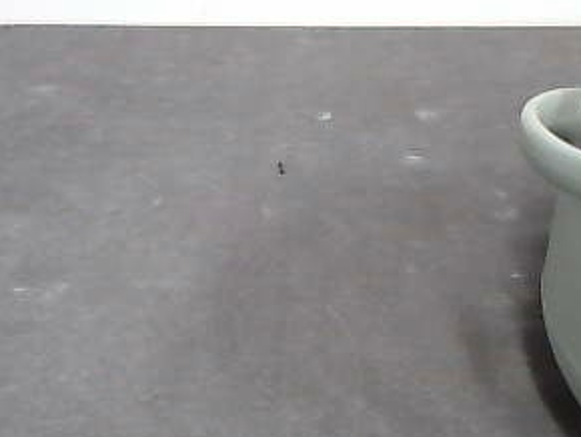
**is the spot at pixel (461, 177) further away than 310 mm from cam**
Yes.

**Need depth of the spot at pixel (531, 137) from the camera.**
About 23.9 cm.

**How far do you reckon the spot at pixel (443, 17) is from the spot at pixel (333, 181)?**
About 32.7 cm.

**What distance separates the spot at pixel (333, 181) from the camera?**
About 50.4 cm.

